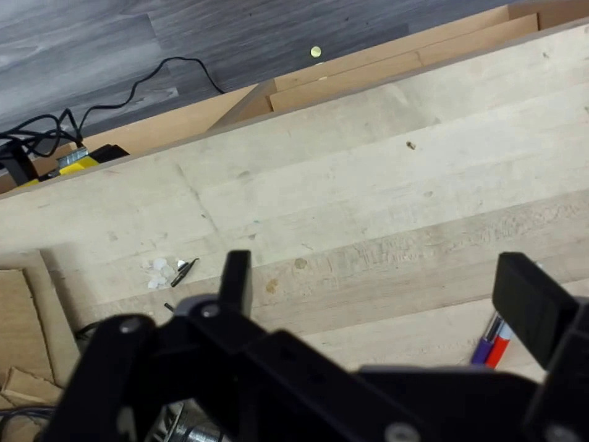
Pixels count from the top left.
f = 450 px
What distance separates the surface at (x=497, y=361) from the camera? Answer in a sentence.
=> Looking through the camera, the surface at (x=497, y=361) is about 0.470 m away.
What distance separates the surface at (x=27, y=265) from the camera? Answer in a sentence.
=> Looking through the camera, the surface at (x=27, y=265) is about 0.451 m away.
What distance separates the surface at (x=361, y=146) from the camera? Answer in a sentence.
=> Looking through the camera, the surface at (x=361, y=146) is about 0.401 m away.
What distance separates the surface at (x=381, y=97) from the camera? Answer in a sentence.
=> Looking through the camera, the surface at (x=381, y=97) is about 0.383 m away.
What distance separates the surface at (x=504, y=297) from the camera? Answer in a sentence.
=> Looking through the camera, the surface at (x=504, y=297) is about 0.157 m away.
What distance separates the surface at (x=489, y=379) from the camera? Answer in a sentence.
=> Looking through the camera, the surface at (x=489, y=379) is about 0.095 m away.
